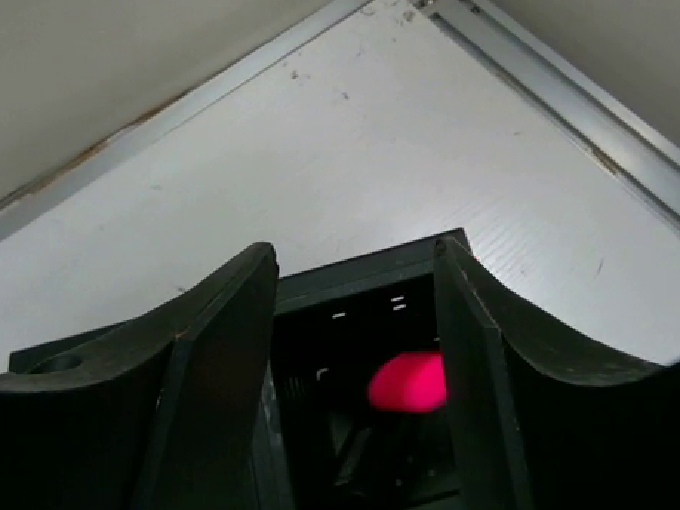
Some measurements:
What's the distance from the claw tips to the pink marker? (in m) Just the number.
=> 0.093
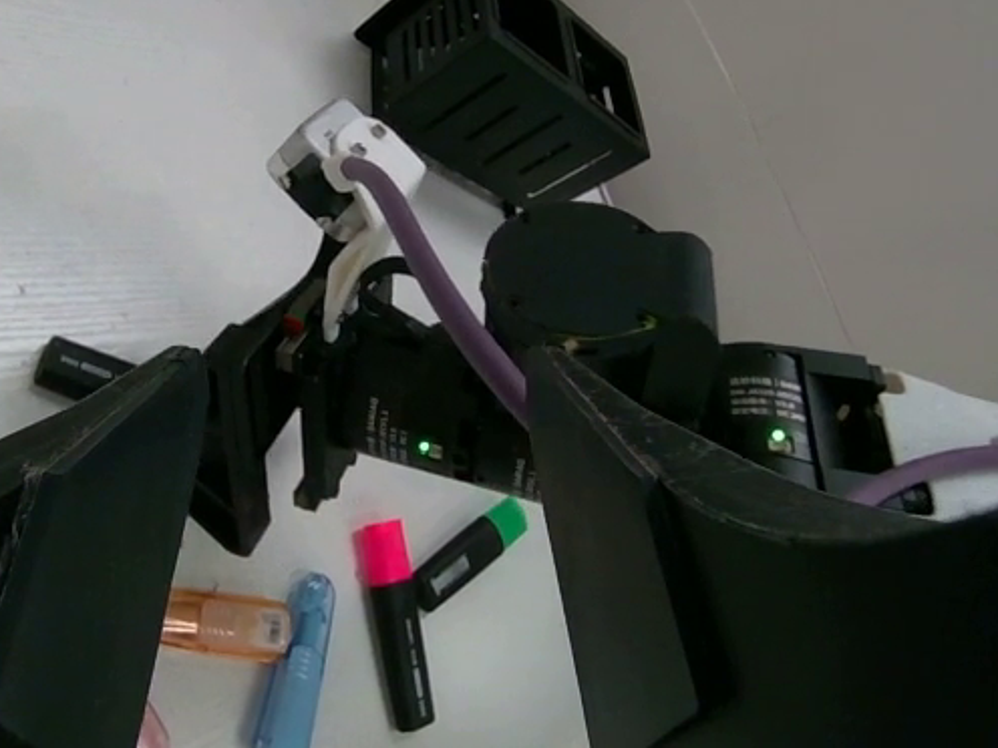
What's the distance from the claw tips to the black two-compartment box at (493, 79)? (in m) Just the number.
=> 0.403
